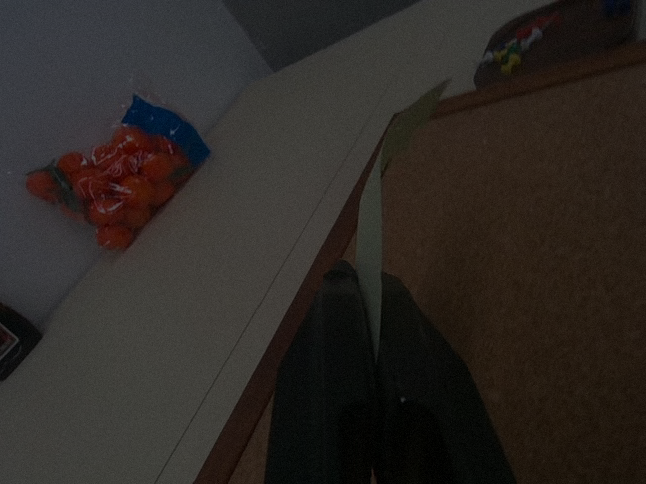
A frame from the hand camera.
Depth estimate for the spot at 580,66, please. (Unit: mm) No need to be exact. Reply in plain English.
From the lens, the spot at 580,66 is about 211 millimeters away.
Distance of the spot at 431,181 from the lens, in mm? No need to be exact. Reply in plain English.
The spot at 431,181 appears at a camera distance of 231 millimeters.
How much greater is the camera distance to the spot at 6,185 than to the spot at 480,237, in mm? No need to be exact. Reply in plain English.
The camera's distance to the spot at 6,185 is greater than its distance to the spot at 480,237 by 309 millimeters.
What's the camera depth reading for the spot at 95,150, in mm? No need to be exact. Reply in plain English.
From the viewpoint of this photo, the spot at 95,150 is 506 millimeters away.
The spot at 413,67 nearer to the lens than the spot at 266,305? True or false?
False.
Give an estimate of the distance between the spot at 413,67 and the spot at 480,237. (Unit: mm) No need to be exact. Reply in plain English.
Going straight from the spot at 413,67 to the spot at 480,237 covers 257 millimeters.
